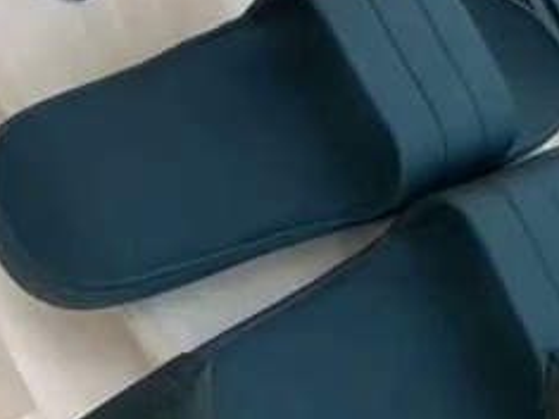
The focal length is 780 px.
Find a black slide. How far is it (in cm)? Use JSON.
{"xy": [386, 79], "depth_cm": 26.7}
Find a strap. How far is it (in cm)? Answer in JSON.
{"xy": [398, 20], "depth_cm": 27.9}
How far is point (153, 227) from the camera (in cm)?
26.6
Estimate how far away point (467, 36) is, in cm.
28.8
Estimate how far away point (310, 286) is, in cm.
27.9
